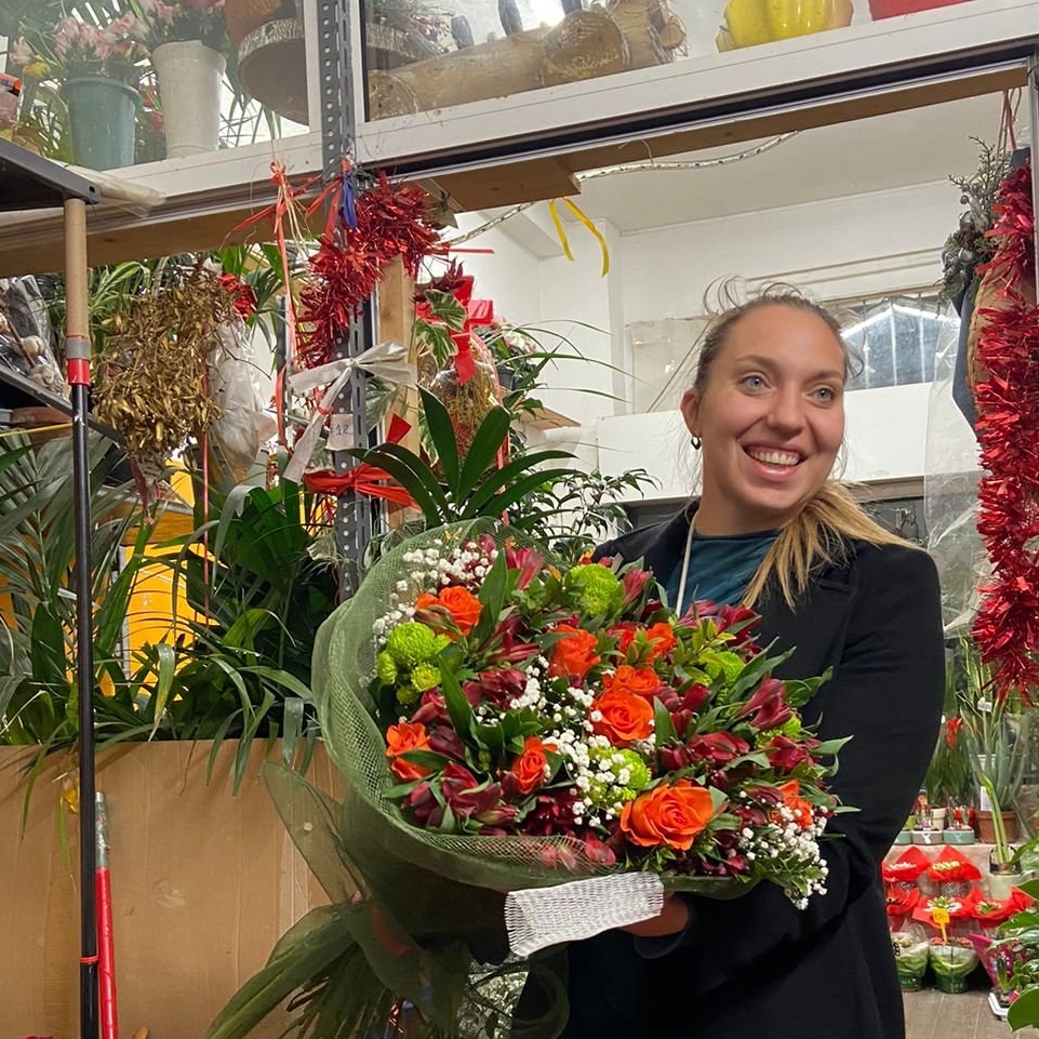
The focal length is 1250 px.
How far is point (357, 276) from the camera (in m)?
1.717
